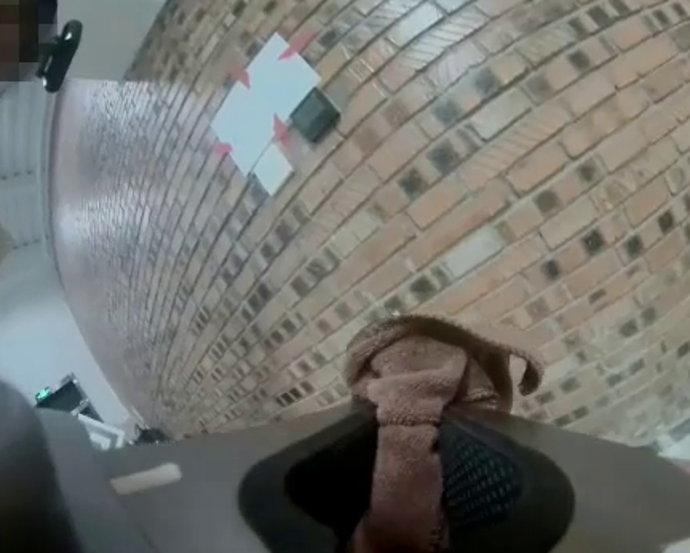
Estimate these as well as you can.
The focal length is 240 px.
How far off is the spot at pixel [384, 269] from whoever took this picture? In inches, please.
20.2

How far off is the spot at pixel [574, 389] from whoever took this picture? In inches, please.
15.1

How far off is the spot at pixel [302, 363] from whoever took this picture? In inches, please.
28.7

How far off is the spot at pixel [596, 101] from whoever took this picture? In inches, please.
8.8

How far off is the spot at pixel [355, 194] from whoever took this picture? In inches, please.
19.3

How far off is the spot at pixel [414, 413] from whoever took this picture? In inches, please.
3.5

